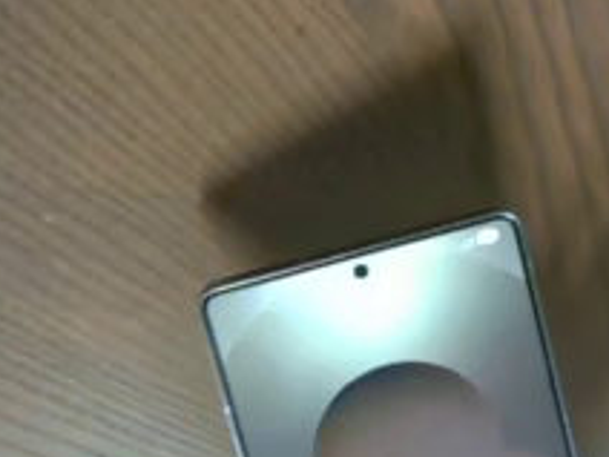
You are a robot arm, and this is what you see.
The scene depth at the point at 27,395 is 9.7 in.
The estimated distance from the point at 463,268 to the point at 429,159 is 2.8 in.
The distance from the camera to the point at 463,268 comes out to 8.4 in.
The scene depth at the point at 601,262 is 15.3 in.
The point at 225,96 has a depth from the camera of 8.6 in.
